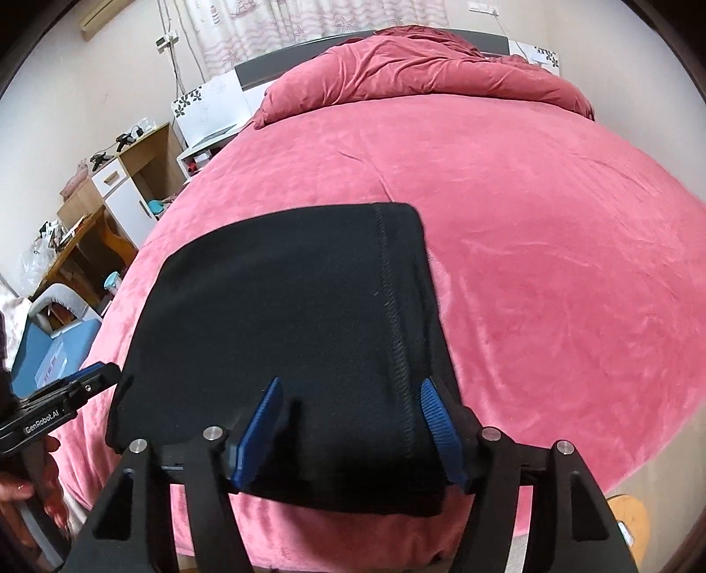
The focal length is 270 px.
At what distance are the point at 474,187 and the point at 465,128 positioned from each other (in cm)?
29.7

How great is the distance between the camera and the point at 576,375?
0.155 meters

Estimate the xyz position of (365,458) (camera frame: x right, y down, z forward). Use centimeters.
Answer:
(0.7, 6.9, 11.1)

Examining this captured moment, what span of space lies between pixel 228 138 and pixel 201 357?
6.088ft

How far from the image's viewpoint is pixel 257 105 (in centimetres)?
135.5

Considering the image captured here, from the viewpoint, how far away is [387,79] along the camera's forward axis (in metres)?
0.778

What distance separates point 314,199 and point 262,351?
0.852ft

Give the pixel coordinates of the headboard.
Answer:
[274,71]

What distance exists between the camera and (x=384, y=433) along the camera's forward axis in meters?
0.115

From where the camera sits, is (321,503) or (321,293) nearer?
(321,503)

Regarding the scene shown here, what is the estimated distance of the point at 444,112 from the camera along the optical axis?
1.909 ft

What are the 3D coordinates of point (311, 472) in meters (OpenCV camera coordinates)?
(-0.018, 0.079, 0.112)

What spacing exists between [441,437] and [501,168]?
42.1 cm

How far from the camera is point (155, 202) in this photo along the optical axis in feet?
4.786

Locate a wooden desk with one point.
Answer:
(84, 238)

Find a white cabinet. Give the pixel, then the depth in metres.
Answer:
(128, 198), 1.097 metres

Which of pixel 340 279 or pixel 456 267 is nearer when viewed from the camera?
pixel 340 279

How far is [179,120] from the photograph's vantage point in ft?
4.316

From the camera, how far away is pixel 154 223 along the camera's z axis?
133.9 cm

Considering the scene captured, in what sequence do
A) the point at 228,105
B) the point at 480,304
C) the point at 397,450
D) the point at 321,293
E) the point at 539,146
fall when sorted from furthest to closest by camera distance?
1. the point at 228,105
2. the point at 539,146
3. the point at 480,304
4. the point at 321,293
5. the point at 397,450
